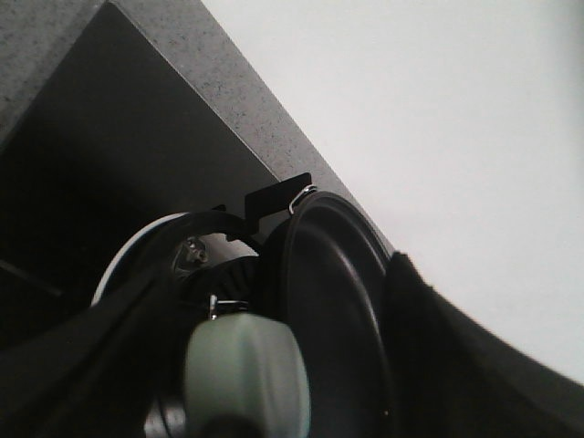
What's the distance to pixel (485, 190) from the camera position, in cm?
I'd say 51.0 cm.

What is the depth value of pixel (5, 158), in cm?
The camera is 18.5 cm from pixel (5, 158).

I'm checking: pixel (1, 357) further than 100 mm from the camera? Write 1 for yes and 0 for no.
0

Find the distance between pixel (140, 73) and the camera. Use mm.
Around 274 mm.

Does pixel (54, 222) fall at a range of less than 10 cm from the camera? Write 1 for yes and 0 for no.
0

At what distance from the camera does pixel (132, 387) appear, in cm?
Approximately 9.2 cm.

